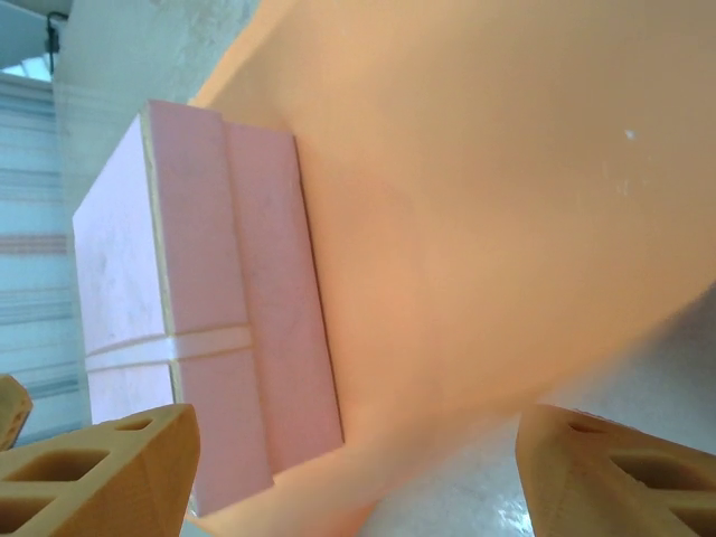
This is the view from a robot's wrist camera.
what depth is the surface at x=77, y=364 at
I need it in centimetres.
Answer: roughly 68 centimetres
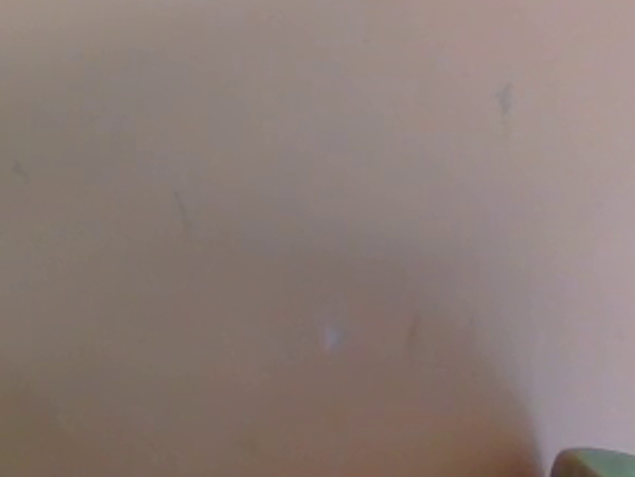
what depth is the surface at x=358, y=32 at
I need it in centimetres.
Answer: roughly 10 centimetres
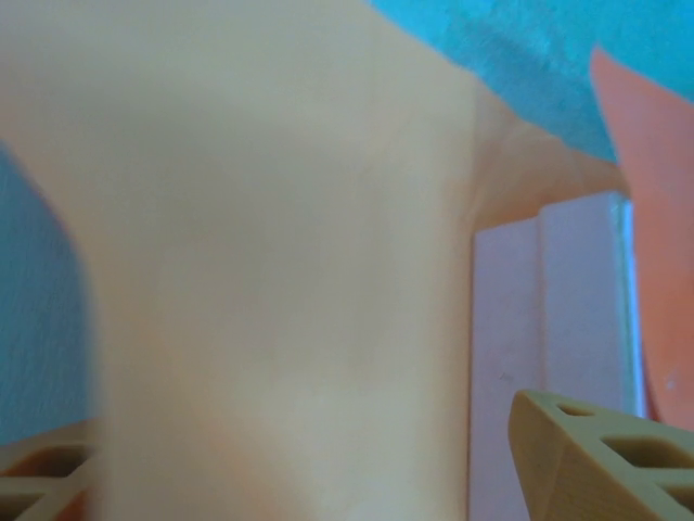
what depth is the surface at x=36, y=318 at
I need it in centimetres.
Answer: roughly 11 centimetres
